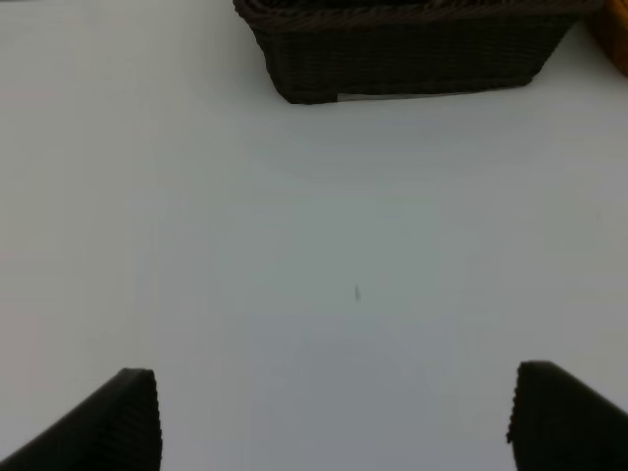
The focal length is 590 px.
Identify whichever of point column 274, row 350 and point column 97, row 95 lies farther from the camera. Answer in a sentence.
Measured from the camera, the farther of point column 274, row 350 and point column 97, row 95 is point column 97, row 95.
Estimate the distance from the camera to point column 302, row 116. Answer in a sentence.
The camera sees point column 302, row 116 at a depth of 20.6 inches.
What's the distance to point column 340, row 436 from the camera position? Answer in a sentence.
The distance between the camera and point column 340, row 436 comes out to 14.2 inches.
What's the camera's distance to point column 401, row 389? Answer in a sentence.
The distance between the lens and point column 401, row 389 is 14.9 inches.
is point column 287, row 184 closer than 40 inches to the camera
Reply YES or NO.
YES.
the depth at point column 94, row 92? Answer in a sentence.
From the lens, point column 94, row 92 is about 21.0 inches away.
